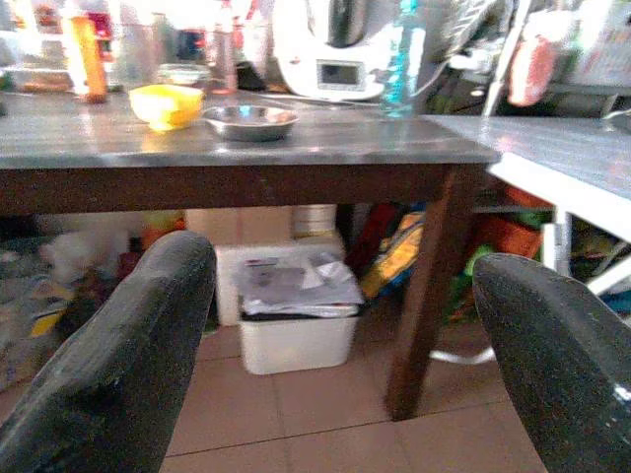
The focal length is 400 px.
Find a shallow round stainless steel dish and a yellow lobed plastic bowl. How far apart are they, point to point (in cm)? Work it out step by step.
Shallow round stainless steel dish: pixel (257, 128), depth ≈ 58.0 cm
Yellow lobed plastic bowl: pixel (168, 107), depth ≈ 60.1 cm
Gap in the image plane ≈ 14.4 cm
Depth gap = 60.1 - 58.0 = 2.1 cm
Straight-line distance = √(gap in the image plane² + depth gap²) = √(14.4² + 2.1²) = 14.6 cm
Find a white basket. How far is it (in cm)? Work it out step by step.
Location: (281, 345)
Opposite edges: (241, 347), (350, 344)
Size in the image = √((350 - 241)² + (347 - 344)²) = 109 px
Actual size ≈ 29.6 cm
Distance from the camera = focal length × actual size / size in the image = 400 × 29.6 / 109 = 108.6 cm
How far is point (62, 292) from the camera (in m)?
1.064
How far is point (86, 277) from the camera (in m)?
1.119
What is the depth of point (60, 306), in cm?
105.2
